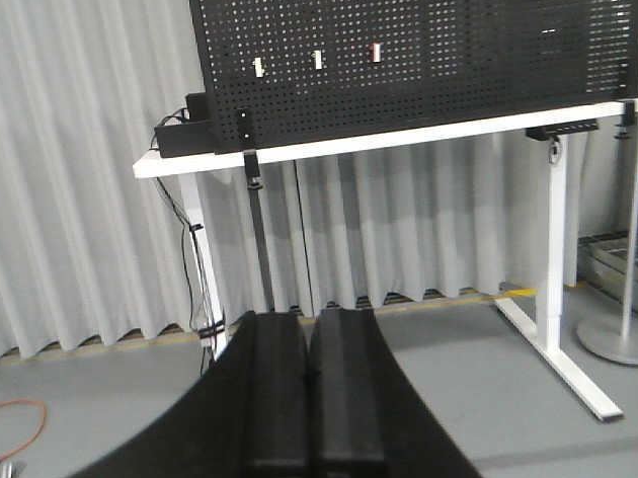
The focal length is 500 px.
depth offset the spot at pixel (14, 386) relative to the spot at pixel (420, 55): 0.7 meters
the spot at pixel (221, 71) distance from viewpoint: 1.0 meters
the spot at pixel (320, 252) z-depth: 1.9 meters
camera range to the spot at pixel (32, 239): 1.8 meters
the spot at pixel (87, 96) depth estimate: 1.7 meters
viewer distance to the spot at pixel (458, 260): 2.0 meters
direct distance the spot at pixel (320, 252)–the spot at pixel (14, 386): 1.2 meters
